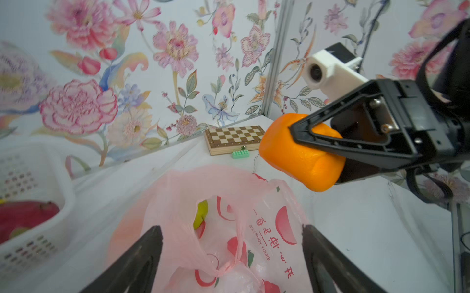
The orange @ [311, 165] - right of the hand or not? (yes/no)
yes
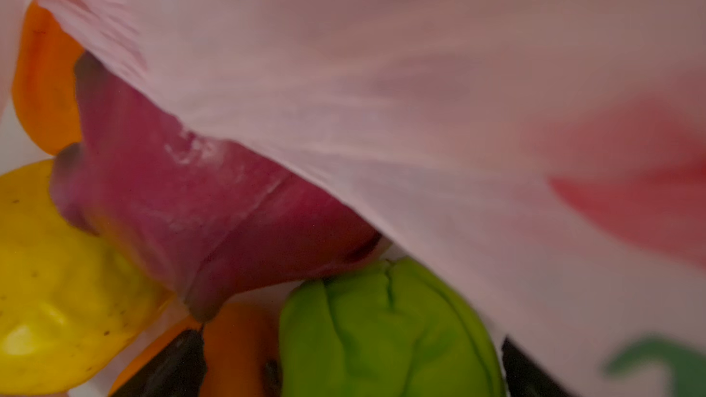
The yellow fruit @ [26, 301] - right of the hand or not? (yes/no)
no
